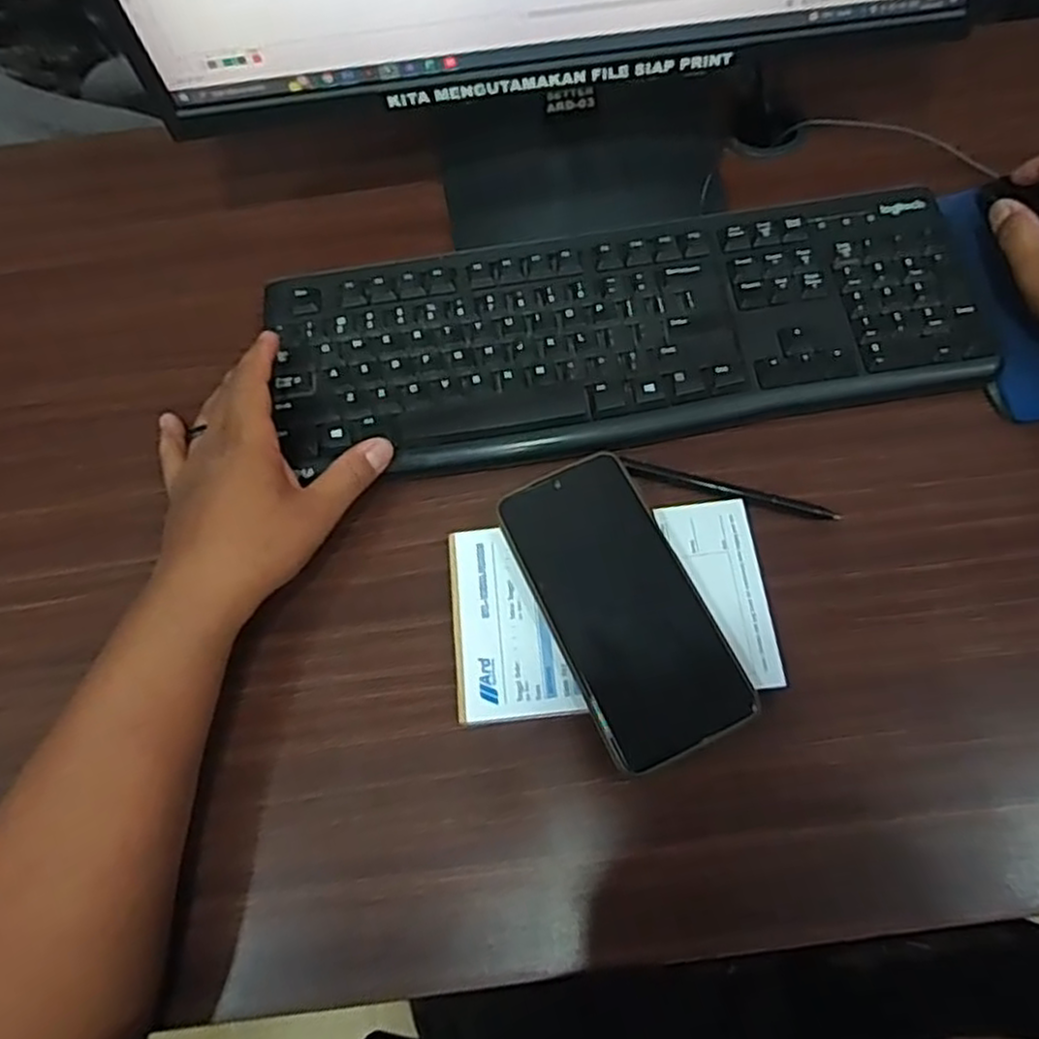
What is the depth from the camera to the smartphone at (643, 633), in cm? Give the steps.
Edges: (558, 470), (697, 748)
Real size across the view ~ 16.4 cm
Size in the image = sqrt((697 - 558)**2 + (748 - 470)**2) = 311 px
Focal length ~ 730 px
Distance = focal length * real size / size in the image = 730 * 16.4 / 311 = 38.5 cm
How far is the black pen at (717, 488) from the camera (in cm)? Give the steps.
Edges: (622, 462), (841, 517)
Real size across the view ~ 12.9 cm
Size in the image = sqrt((841 - 622)**2 + (517 - 462)**2) = 226 px
Distance = focal length * real size / size in the image = 730 * 12.9 / 226 = 41.7 cm
